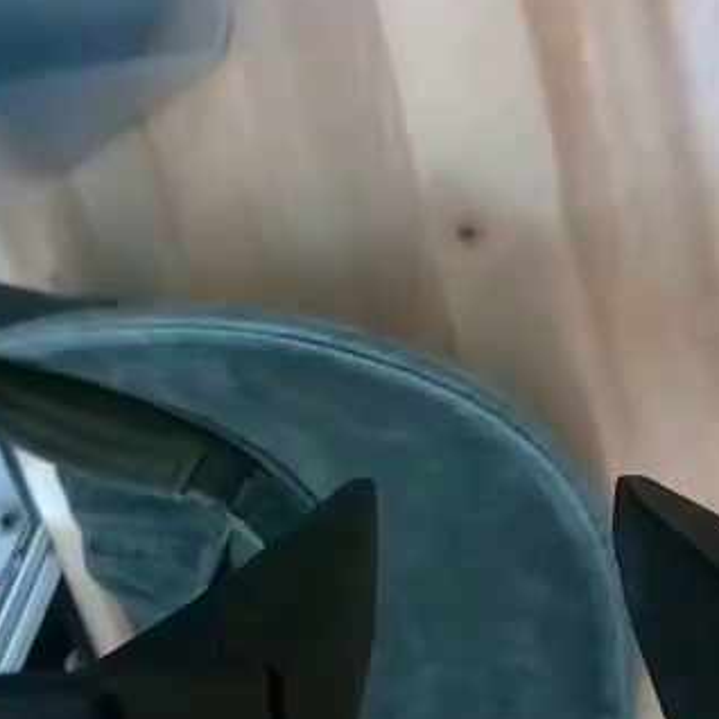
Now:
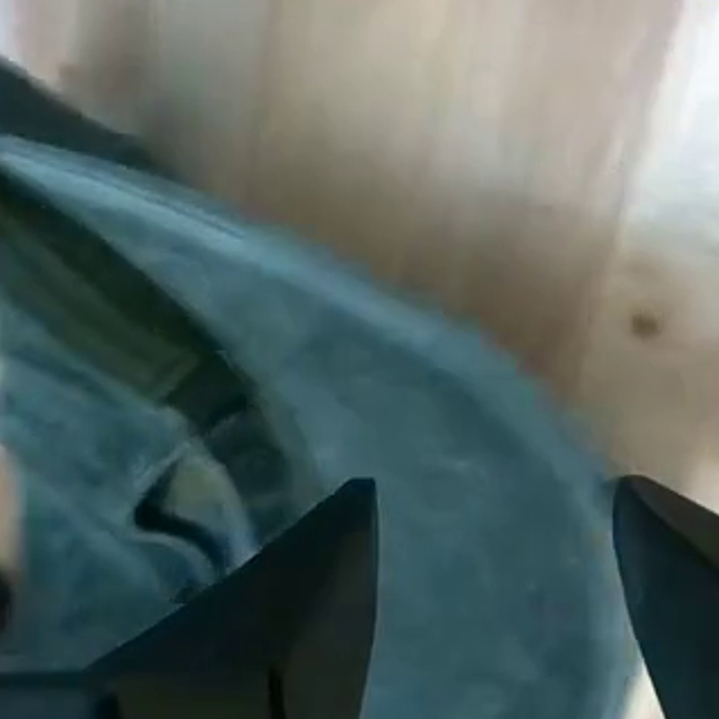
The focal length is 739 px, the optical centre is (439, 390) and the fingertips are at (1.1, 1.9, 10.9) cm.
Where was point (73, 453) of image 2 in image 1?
[162, 571]
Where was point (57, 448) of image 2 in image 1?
[147, 571]
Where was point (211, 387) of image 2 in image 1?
[221, 462]
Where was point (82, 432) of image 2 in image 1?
[161, 550]
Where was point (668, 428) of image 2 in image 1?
[523, 306]
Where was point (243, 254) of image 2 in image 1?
[149, 336]
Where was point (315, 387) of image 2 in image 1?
[271, 422]
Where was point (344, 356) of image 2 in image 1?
[261, 383]
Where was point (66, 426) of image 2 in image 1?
[147, 549]
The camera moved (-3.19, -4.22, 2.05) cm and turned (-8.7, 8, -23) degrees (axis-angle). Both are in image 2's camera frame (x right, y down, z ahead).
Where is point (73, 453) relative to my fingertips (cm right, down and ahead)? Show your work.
Match in image 1: (162, 571)
Lens distortion: small
Corrected for the turn = (162, 571) rotated by (8.7, -8, 23) degrees = (14, 317)
Shift in y = 317 − 453 = -136 px
Pixels from centre = 317 − 390 = -73 px
Depth = (focal length × move down − pixels from centre × move ahead) / shift = (739 × (-4.22) − (-73) × 2.05) / (-136) = (-3118.58 − (-149.65)) / (-136) = -2968.93 / (-136) = 21.8 cm
Right of the camera = (x − centre x) × depth / focal length = (73 − 439) × 21.8 / 739 = -10.8 cm
Down from the camera = (y − centre y) × depth / focal length = (453 − 390) × 21.8 / 739 = 1.9 cm
From the fingertips = (right, down, depth) − fingertips = (-10.8, 1.9, 21.8) − (1.1, 1.9, 10.9) = (-11.9, 0.0, 10.9) cm
Would the fingertips close on that exact spot? no
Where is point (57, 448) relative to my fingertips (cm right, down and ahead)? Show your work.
Match in image 1: (147, 571)
Lens distortion: small
Corrected for the turn = (147, 571) rotated by (8.7, -8, 23) degrees = (-2, 311)
Shift in y = 311 − 448 = -137 px
Pixels from centre = 311 − 390 = -79 px
Depth = (focal length × move down − pixels from centre × move ahead) / shift = (739 × (-4.22) − (-79) × 2.05) / (-137) = (-3118.58 − (-161.95)) / (-137) = -2956.63 / (-137) = 21.6 cm
Right of the camera = (x − centre x) × depth / focal length = (57 − 439) × 21.6 / 739 = -11.2 cm
Down from the camera = (y − centre y) × depth / focal length = (448 − 390) × 21.6 / 739 = 1.7 cm
From the fingertips = (right, down, depth) − fingertips = (-11.2, 1.7, 21.6) − (1.1, 1.9, 10.9) = (-12.3, -0.2, 10.7) cm
Would the fingertips close on that exact spot? no
